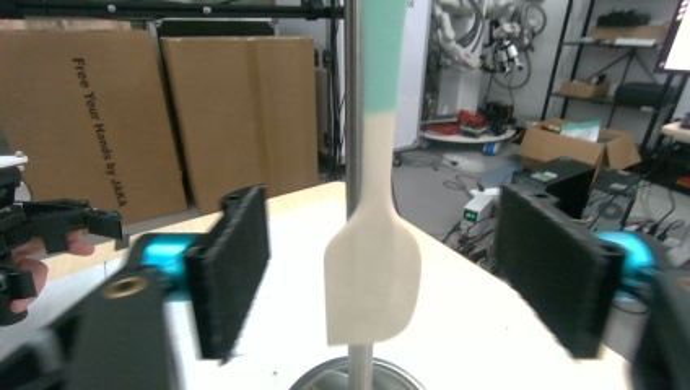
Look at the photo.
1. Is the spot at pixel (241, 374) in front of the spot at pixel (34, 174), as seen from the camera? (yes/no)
Yes.
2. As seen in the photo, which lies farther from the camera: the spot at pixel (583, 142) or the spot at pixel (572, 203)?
The spot at pixel (583, 142).
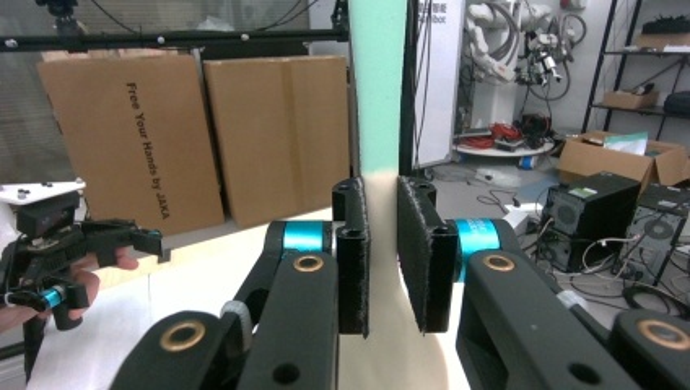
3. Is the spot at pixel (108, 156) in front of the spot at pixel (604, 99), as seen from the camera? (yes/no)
Yes.
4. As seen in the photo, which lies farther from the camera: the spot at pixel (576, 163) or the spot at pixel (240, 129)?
The spot at pixel (576, 163).
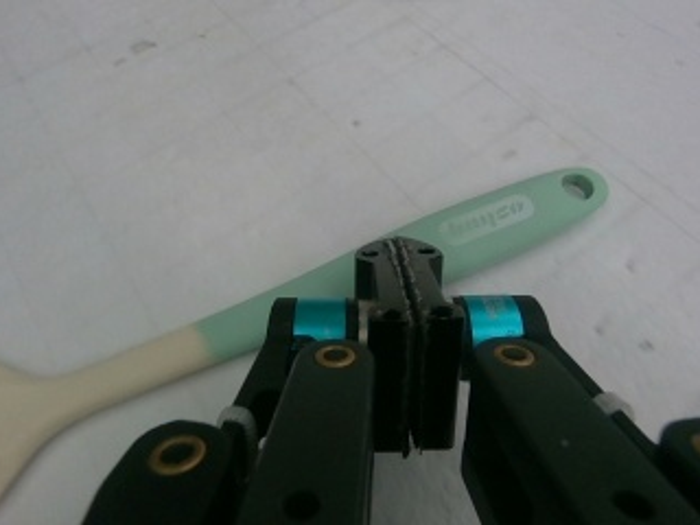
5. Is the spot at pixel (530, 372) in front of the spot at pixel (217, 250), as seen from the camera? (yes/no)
Yes.
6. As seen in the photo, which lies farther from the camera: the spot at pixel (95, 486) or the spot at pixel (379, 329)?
The spot at pixel (95, 486).
